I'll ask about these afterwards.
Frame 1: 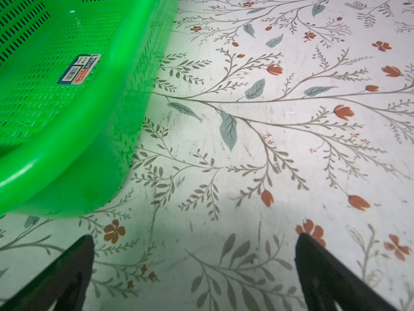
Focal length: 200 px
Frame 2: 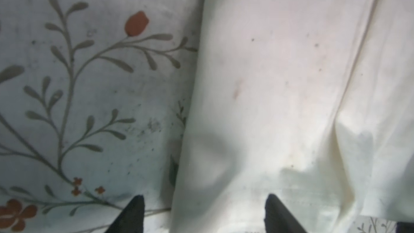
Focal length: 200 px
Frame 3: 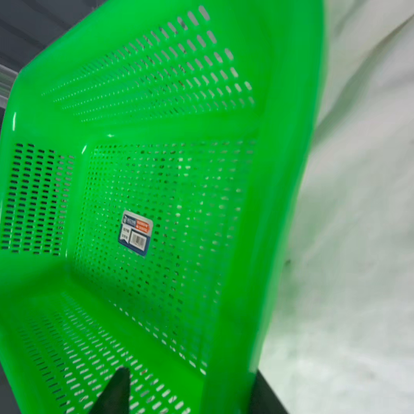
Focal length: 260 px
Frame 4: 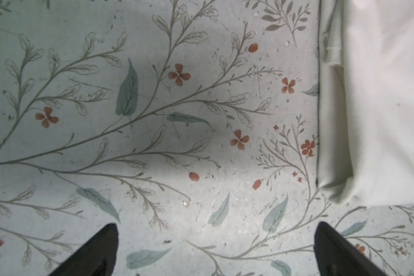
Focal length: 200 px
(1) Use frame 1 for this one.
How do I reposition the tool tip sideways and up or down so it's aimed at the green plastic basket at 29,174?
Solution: left 57 millimetres; up 43 millimetres
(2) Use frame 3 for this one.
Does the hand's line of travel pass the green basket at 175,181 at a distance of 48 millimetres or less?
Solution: yes
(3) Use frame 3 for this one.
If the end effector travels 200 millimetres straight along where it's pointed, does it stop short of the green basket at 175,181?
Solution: no
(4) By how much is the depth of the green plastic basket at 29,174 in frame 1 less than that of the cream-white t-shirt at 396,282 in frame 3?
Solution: 76 millimetres
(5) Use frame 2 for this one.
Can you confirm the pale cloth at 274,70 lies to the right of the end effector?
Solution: yes
